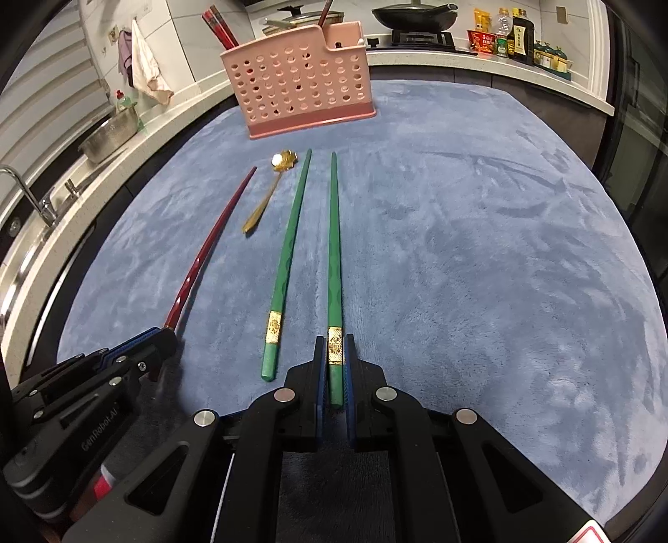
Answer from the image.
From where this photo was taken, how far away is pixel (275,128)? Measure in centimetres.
Estimated at 31.3 centimetres.
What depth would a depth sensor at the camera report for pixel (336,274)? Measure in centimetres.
About 15.9 centimetres from the camera.
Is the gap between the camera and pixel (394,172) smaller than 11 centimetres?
No
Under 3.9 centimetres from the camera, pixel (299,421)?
No
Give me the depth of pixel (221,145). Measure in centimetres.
Estimated at 35.2 centimetres.
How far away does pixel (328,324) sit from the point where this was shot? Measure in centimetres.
Maybe 13.9 centimetres.
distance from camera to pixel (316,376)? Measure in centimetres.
8.8 centimetres from the camera.
